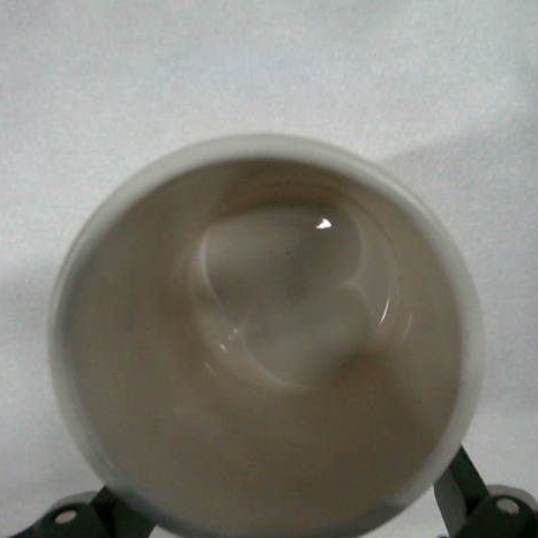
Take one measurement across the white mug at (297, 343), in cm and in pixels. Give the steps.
True span ≈ 17.2 cm
Edges: (50, 343), (483, 343)
Apparent span = 483 - 50 = 433 px
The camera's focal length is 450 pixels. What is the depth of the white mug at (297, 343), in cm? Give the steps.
Distance = focal length * true span / apparent span = 450 * 17.2 / 433 = 17.9 cm
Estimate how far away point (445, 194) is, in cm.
17.1
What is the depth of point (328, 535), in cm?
11.1
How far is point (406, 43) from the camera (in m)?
0.163
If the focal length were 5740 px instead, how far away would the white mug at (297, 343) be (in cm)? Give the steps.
Distance = focal length * true span / apparent span = 5740 * 17.2 / 433 = 228.0 cm
